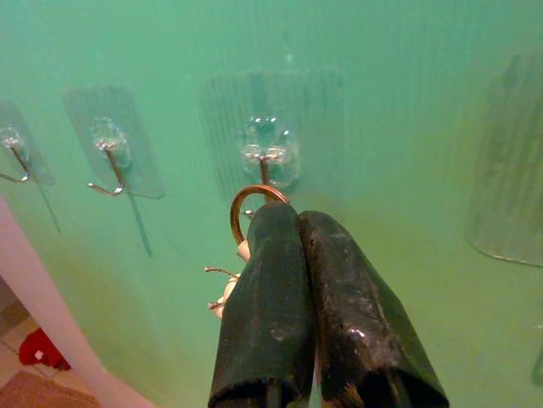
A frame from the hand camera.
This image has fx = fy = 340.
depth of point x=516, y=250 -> 9.3 cm or so.
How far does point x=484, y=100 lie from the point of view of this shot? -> 8.0 cm, roughly.
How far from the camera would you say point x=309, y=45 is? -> Depth: 9.6 cm.
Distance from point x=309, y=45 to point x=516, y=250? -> Straight line: 8.0 cm.
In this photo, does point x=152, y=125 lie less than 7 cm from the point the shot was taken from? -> No.
